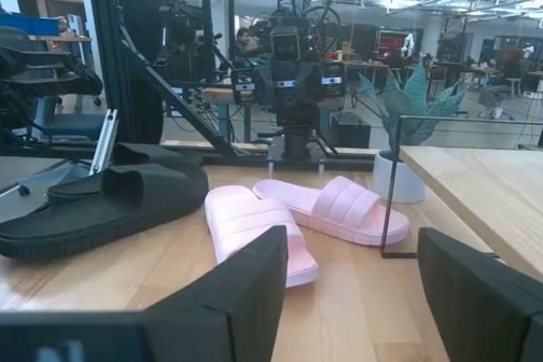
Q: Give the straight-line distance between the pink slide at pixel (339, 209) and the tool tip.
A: 0.367 m
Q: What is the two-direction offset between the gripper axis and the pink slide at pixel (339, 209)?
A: 0.018 m to the right, 0.134 m down
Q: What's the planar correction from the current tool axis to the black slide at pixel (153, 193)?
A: 0.242 m to the left, 0.116 m down
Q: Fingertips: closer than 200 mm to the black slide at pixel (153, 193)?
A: no
